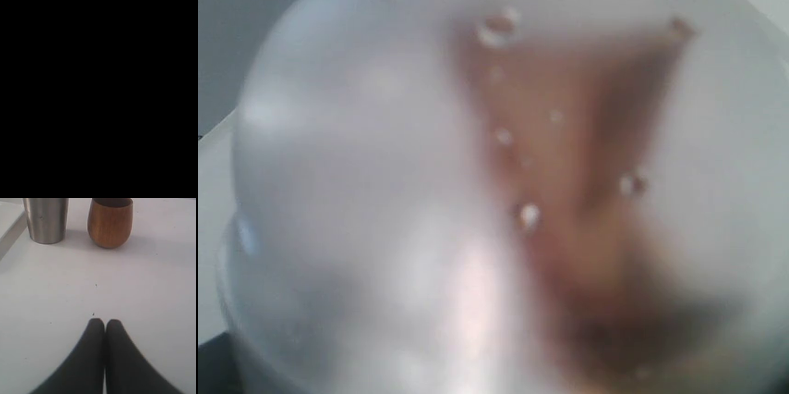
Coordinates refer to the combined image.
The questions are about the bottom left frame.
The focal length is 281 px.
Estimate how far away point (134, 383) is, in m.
0.071
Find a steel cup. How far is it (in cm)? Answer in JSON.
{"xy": [44, 199], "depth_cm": 42.5}
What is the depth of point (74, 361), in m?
0.083
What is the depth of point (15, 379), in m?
0.276
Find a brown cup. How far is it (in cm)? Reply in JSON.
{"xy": [109, 218], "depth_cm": 44.6}
